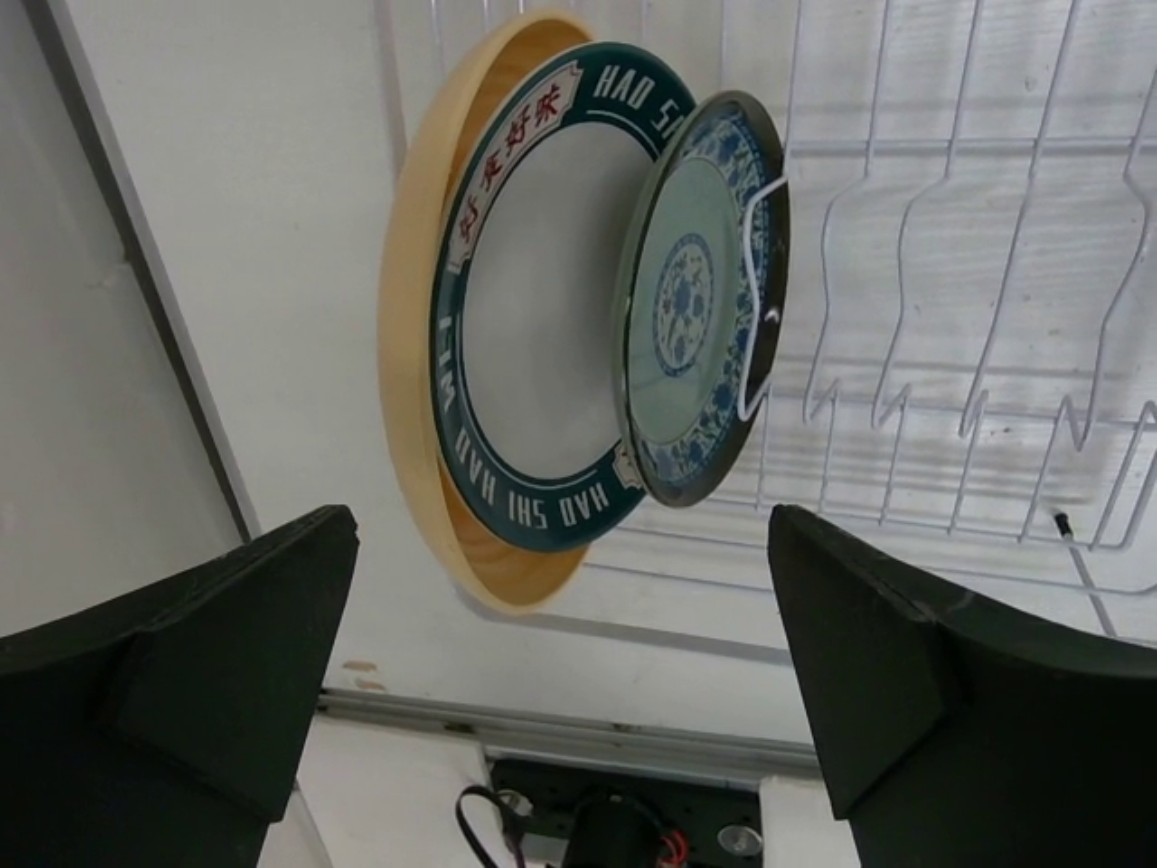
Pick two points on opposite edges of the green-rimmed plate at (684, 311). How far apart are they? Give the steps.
True size ≈ 14.4 cm
Opposite edges: (695, 502), (700, 106)
Size in pixels = √((700 - 695)² + (502 - 106)²) = 396 px
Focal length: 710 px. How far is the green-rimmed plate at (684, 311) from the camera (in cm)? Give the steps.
Depth = focal length · true size / size in pixels = 710 · 14.4 / 396 = 25.8 cm
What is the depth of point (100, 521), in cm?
46.8
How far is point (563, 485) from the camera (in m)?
0.281
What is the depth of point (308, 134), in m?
0.362
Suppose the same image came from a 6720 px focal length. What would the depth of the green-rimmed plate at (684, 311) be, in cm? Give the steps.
Depth = focal length · true size / size in pixels = 6720 · 14.4 / 396 = 244.4 cm
